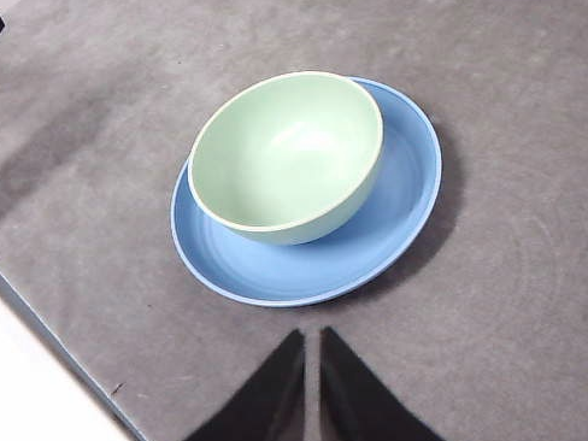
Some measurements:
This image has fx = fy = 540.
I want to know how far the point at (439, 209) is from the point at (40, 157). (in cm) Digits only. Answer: 38.0
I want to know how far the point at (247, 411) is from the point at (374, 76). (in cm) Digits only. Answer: 40.3
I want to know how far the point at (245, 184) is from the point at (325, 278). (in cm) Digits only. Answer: 9.9
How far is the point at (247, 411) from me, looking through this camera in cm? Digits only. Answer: 8.6
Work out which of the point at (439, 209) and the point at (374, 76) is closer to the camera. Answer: point at (439, 209)
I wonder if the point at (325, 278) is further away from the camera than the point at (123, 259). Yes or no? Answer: No.
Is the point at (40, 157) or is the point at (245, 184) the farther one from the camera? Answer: point at (40, 157)
